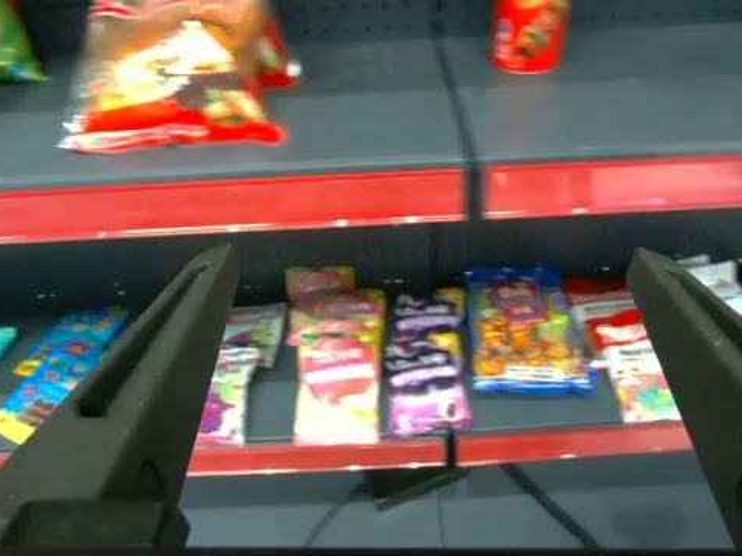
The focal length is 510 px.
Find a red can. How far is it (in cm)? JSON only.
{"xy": [517, 45], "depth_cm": 49.0}
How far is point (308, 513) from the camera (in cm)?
97.4
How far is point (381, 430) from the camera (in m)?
0.68
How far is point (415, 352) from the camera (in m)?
0.74
